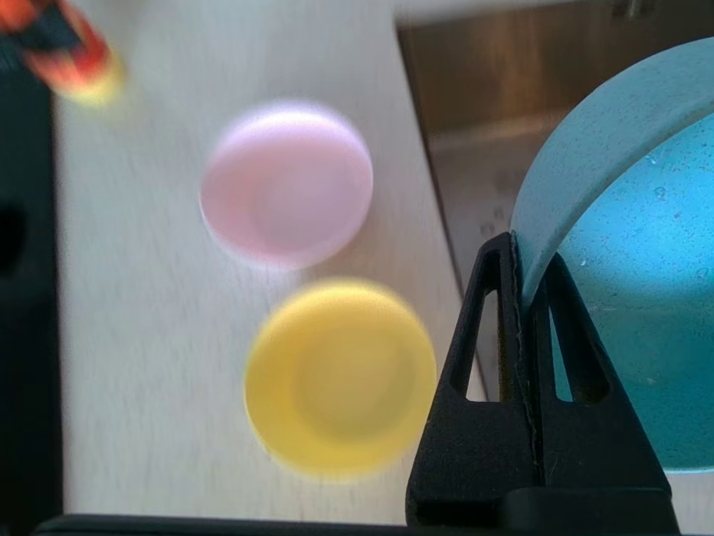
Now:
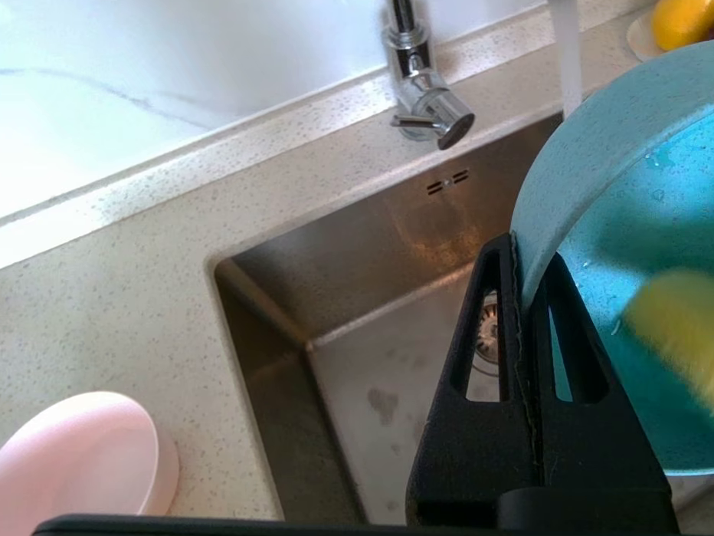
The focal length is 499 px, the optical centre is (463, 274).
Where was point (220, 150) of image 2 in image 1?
out of view
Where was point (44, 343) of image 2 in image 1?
[224, 55]
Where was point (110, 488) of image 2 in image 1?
[292, 206]
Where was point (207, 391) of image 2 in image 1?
[388, 143]
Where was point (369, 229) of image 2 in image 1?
[542, 35]
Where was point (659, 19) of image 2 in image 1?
out of view
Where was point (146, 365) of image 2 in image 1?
[328, 103]
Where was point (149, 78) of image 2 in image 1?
out of view
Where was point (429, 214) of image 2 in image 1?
[599, 38]
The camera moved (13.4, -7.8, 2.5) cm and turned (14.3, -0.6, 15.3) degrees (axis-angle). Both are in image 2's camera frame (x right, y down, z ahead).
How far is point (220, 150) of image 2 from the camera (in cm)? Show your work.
In image 1: out of view, so can't triangulate
Depth by eye ~ 48.4 cm
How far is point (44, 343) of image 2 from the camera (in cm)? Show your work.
In image 1: (224, 55)
Lens distortion: small
Without the rotation = (224, 55) rotated by (-14.3, 0.6, -15.3) degrees = (214, 255)
Shift in x = 214 - 44 = 170 px
Pixels from centre = 214 - 463 = -249 px
Depth = (focal length * move right - pixels from centre * move ahead) / shift = (499 * 13.4 - (-249) * 2.5) / 170 = (6686.6 - (-622.5)) / 170 = 7309.1 / 170 = 43.0 cm
